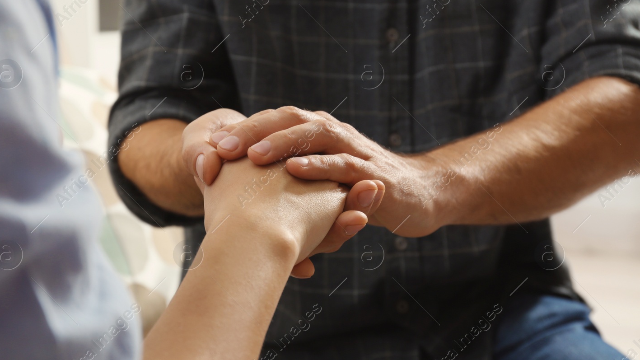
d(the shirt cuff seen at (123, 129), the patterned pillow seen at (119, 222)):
6.2 in
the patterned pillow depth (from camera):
29.3 in
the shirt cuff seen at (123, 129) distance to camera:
24.2 in
